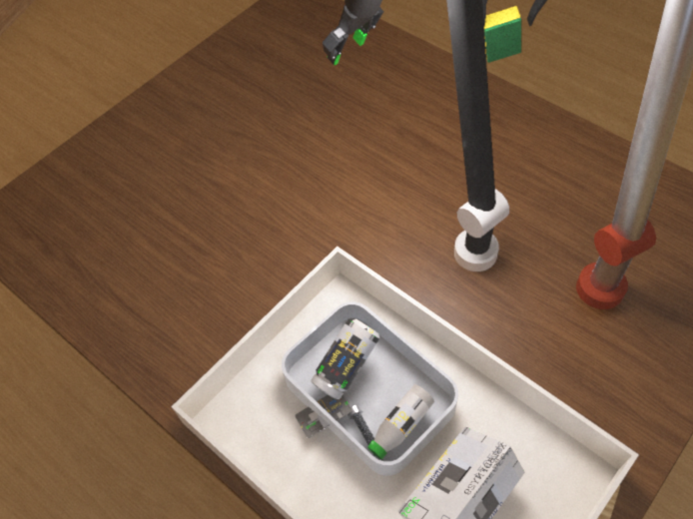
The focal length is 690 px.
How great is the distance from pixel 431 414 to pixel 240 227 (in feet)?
1.767

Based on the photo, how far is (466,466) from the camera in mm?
1011

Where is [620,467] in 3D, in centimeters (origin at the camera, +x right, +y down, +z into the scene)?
(42.8, 32.5, 106.7)

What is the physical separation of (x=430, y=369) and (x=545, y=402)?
0.625 ft

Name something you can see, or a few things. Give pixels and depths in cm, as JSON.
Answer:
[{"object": "jar", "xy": [345, 358], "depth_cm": 110.8}, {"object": "box", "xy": [462, 493], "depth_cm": 97.7}, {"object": "bin", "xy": [372, 385], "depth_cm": 117.5}, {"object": "sponge", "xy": [503, 34], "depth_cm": 117.8}]

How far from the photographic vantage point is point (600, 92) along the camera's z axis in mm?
2636

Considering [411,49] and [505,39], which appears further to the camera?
[411,49]

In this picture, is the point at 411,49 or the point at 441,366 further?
the point at 411,49

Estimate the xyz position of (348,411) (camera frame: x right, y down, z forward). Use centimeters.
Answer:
(0.4, 24.9, 112.4)

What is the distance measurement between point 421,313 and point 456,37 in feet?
1.513

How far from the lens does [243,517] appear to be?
6.000 ft

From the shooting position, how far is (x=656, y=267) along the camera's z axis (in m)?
1.282

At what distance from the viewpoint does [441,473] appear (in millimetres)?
1023

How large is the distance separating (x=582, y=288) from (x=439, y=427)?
37.0 cm

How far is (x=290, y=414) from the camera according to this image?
115.7 cm

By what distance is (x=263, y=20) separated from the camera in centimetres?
174.2

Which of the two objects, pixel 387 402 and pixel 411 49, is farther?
pixel 411 49

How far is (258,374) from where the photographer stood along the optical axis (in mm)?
1201
